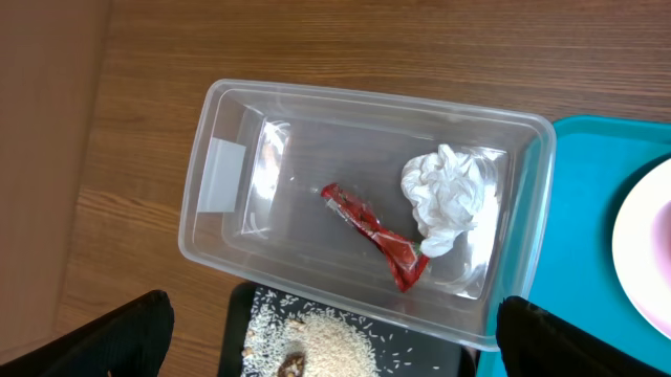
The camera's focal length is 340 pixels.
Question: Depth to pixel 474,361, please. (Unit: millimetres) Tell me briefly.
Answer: The estimated depth of pixel 474,361 from the camera is 345 millimetres.

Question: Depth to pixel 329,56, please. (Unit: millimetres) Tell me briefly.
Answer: The estimated depth of pixel 329,56 from the camera is 423 millimetres.

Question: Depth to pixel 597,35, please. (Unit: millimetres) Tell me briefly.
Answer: The estimated depth of pixel 597,35 from the camera is 337 millimetres.

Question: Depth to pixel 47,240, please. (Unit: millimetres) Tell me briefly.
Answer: The estimated depth of pixel 47,240 from the camera is 511 millimetres.

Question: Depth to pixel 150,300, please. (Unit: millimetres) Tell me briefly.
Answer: The estimated depth of pixel 150,300 from the camera is 85 millimetres.

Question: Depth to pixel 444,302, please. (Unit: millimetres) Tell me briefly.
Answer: The estimated depth of pixel 444,302 from the camera is 362 millimetres.

